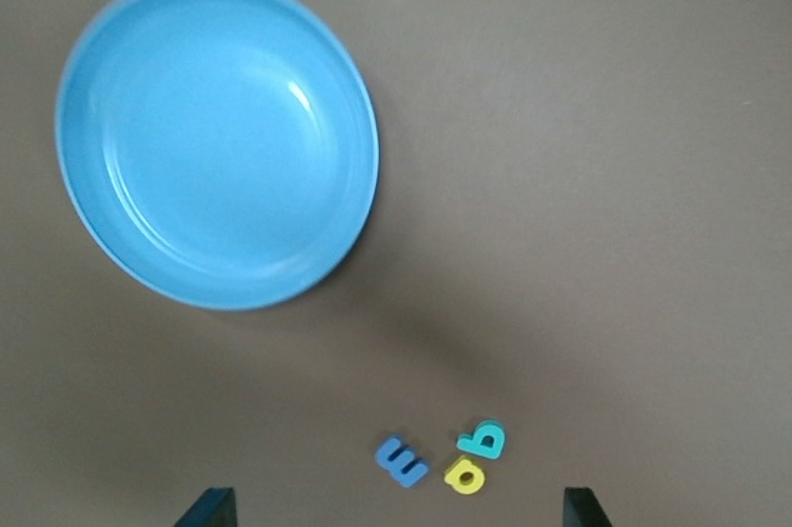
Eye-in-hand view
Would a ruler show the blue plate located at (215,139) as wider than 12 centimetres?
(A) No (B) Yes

(B) Yes

